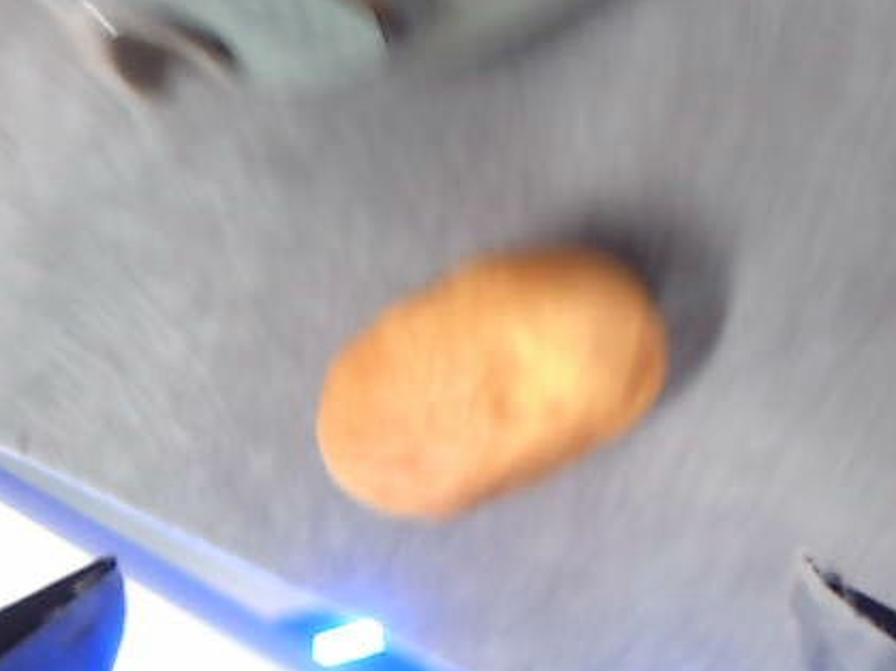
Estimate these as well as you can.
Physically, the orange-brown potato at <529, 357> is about 9 cm in length.
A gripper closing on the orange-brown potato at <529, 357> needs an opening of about 6 cm.
